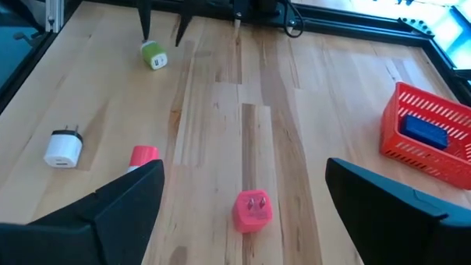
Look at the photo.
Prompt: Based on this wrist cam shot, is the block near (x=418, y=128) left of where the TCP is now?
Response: No.

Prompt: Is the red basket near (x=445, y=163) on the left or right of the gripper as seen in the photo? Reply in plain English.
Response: To bring the tool in line with the red basket near (x=445, y=163), nudge it right.

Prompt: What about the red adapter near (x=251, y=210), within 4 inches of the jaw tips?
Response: No.

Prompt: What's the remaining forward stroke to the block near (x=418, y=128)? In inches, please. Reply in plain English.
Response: To be level with the block near (x=418, y=128), the gripper must still advance 10.2 inches.

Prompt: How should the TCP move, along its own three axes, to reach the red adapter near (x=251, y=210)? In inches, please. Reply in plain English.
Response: The TCP reaches the red adapter near (x=251, y=210) after a tool-frame translation of 0.6 inches to the right, 4.5 inches down and 4.4 inches forward.

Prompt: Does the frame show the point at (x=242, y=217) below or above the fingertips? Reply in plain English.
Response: The point at (x=242, y=217) appears below the fingertips in the frame.

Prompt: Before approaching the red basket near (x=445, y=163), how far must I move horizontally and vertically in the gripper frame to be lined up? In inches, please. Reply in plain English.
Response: To line the gripper up with the red basket near (x=445, y=163) in its own frame, it should move 10.7 inches to the right and 4.1 inches down.

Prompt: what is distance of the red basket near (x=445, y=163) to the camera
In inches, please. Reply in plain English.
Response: As far as I can tell, the red basket near (x=445, y=163) is 12.7 inches from the camera.

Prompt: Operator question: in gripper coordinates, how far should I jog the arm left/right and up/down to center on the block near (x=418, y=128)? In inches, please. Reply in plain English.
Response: In gripper coordinates, pointing the fingers straight at the block near (x=418, y=128) calls for a shift of 11.1 inches to the right and 3.3 inches down.

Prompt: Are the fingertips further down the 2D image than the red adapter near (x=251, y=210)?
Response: No.

